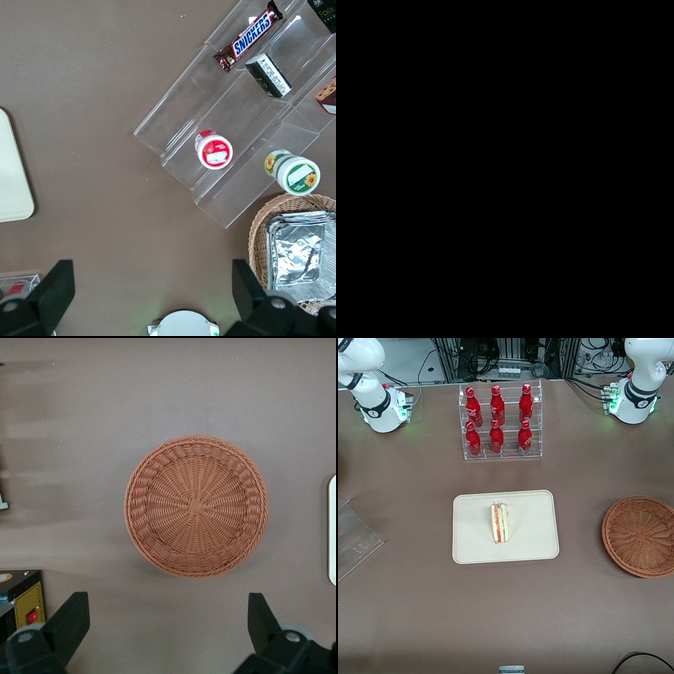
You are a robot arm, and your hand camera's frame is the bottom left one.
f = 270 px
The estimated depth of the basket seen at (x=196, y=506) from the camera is 591 millimeters.
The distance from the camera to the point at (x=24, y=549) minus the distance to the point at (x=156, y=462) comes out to 89 millimeters.
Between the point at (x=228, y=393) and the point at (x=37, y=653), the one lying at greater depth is the point at (x=228, y=393).
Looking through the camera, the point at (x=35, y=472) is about 627 millimeters away.
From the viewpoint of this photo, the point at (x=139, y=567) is 632 millimeters away.
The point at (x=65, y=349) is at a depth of 589 millimeters.
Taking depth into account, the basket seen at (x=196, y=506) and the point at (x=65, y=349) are 428 millimeters apart.
